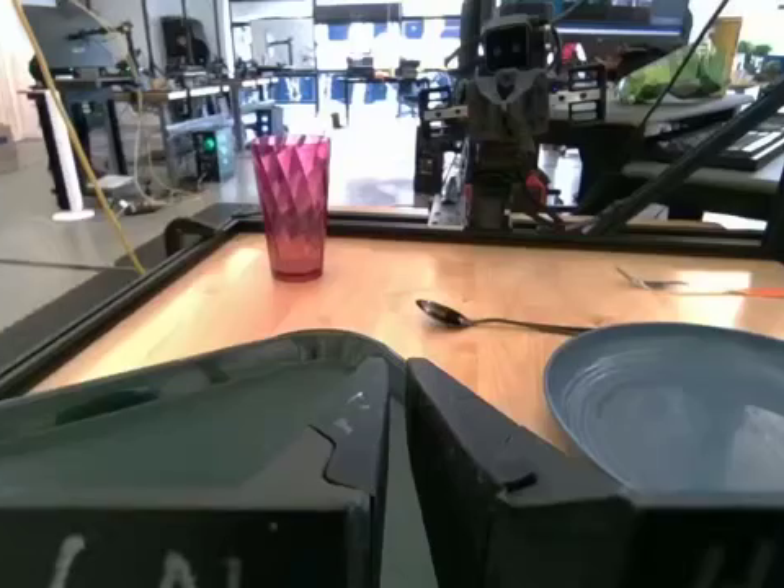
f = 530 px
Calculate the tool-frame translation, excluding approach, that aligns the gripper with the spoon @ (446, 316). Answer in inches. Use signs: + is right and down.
(+3.5, +5.6)
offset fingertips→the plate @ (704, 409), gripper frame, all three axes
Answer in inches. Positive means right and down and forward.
(+10.3, +6.3, +9.9)
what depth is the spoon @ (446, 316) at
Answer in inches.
21.0
